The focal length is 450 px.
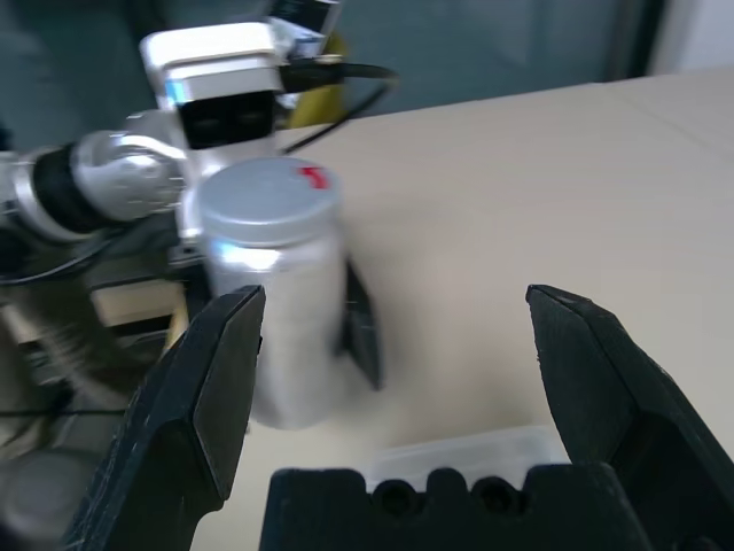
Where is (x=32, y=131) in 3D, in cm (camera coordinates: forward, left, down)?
(98.9, 71.9, -31.5)

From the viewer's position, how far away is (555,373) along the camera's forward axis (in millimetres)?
107

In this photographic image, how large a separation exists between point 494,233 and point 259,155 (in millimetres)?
269

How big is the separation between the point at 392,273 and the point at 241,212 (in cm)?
24.9

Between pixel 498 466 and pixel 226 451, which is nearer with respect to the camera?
pixel 226 451

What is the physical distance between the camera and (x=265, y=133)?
0.627ft

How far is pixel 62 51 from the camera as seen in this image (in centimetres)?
90.2

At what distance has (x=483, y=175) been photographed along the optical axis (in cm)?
50.2

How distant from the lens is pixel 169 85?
0.503 ft

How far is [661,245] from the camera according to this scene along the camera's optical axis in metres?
0.369

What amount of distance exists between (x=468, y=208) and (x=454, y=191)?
3.7 cm

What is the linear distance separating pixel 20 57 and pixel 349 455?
107.3 centimetres

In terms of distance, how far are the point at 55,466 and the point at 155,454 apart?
0.434 meters

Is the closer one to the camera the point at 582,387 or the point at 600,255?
the point at 582,387

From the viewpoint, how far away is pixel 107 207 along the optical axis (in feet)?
0.863

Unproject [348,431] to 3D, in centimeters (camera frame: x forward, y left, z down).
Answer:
(27.1, 0.7, 9.4)

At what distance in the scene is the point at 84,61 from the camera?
916 mm

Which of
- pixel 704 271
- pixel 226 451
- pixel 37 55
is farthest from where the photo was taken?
pixel 37 55

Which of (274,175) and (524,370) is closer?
(274,175)

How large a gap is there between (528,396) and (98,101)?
105.9 centimetres

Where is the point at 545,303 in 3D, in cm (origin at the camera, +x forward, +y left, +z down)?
(11.4, -4.7, 0.7)

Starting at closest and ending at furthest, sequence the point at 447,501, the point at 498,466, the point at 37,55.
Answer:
1. the point at 447,501
2. the point at 498,466
3. the point at 37,55

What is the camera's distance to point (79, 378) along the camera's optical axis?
3.011 feet
